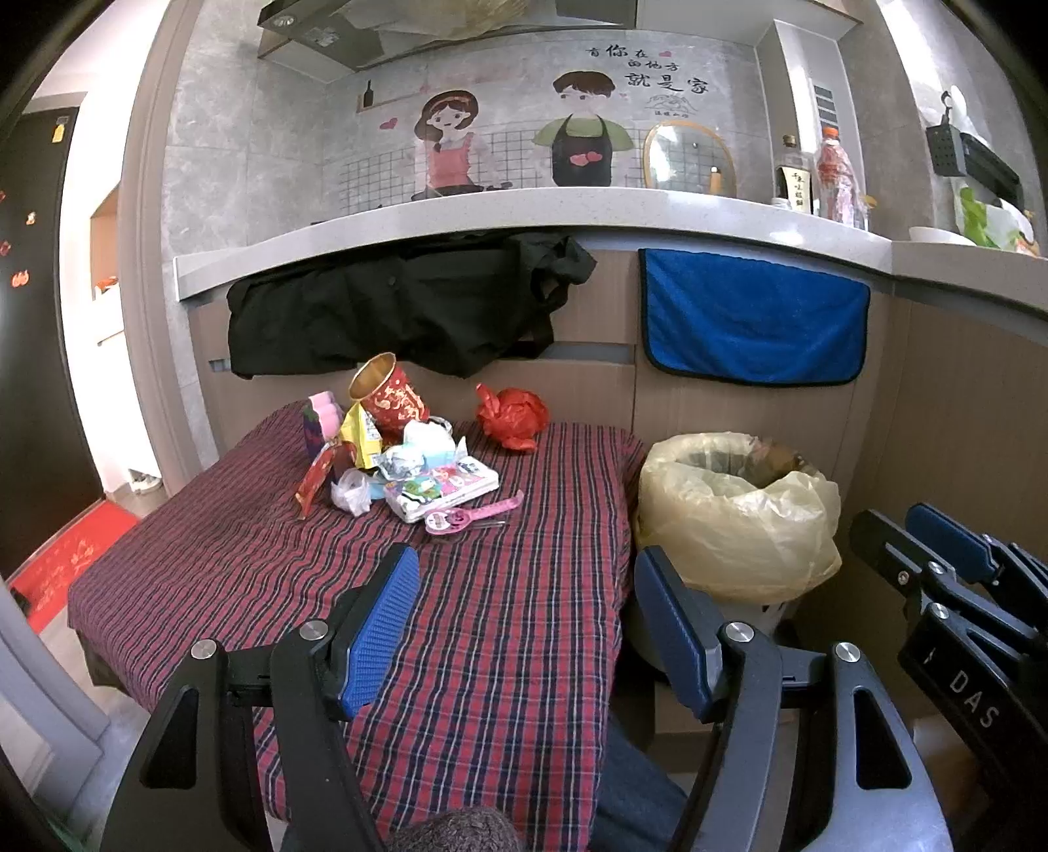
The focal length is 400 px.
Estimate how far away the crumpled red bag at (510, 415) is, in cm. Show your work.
Actual span ≈ 8.1 cm
Edge pixels: (506, 449), (514, 388)
Span in pixels = √((514 - 506)² + (449 - 388)²) = 62 px
Distance from the camera = focal length · actual span / span in pixels = 400 · 8.1 / 62 = 52.3 cm
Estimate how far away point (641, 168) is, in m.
0.858
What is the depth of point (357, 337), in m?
0.584
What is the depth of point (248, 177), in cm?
70.8
